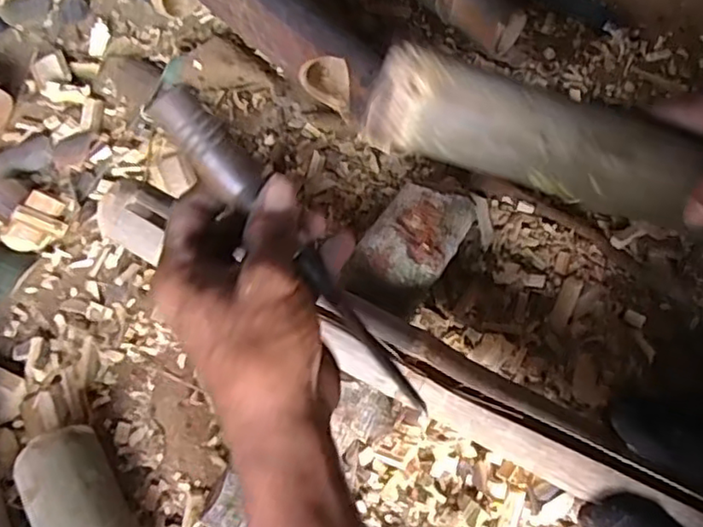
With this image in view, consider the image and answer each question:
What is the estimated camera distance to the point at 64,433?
0.544 metres

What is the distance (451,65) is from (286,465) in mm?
244

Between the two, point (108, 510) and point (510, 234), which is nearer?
point (108, 510)

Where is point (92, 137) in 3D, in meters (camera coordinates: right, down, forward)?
(-0.264, -0.133, 0.693)

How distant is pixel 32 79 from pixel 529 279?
1.872 feet

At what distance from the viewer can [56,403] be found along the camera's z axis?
0.590 m

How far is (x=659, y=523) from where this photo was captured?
1.437 feet

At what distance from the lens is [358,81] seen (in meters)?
0.533

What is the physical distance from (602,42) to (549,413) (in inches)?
16.66

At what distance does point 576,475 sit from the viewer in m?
0.454

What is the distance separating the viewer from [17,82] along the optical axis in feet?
2.419

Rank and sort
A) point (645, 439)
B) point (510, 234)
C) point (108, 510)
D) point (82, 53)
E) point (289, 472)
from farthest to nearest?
point (82, 53) → point (510, 234) → point (108, 510) → point (645, 439) → point (289, 472)

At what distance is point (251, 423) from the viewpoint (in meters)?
0.286

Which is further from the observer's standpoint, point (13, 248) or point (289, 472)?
point (13, 248)

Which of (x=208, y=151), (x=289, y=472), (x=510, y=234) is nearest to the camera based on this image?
(x=289, y=472)

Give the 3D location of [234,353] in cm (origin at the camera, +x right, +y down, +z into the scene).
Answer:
(-4.9, 3.8, 29.3)

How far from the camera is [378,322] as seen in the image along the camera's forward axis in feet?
1.597

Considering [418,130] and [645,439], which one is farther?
[645,439]

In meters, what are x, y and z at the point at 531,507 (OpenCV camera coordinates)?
(0.146, 0.194, 0.517)

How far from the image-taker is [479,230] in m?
0.600

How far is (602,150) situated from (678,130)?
0.069 metres

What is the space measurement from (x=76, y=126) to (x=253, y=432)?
52.4cm

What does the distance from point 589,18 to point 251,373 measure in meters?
0.580
